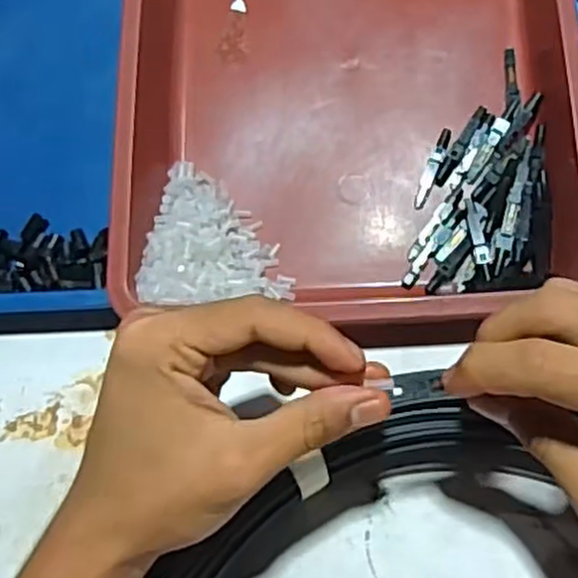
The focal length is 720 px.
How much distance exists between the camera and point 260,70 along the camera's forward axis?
1.526 feet

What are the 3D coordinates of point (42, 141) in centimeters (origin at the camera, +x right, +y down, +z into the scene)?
(-16.0, -9.9, 48.1)

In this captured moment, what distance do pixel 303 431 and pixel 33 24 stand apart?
1.235 ft

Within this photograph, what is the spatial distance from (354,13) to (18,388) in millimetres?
308

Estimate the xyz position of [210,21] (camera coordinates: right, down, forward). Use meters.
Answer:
(-0.052, -0.180, 0.471)

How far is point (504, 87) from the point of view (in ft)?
1.434

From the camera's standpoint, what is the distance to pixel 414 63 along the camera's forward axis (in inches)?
17.82

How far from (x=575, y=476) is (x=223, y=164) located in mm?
284

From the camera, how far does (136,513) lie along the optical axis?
10.66 inches

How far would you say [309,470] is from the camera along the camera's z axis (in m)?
0.333

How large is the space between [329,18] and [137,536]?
1.116ft

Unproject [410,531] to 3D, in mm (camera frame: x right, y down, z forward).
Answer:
(58, 111, 349)

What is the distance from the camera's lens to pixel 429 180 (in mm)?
433

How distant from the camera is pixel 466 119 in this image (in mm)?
435

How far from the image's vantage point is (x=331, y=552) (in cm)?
35.0

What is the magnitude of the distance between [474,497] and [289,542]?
0.090 meters

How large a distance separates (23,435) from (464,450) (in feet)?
0.751

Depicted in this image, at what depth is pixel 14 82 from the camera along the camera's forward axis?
49.3 cm
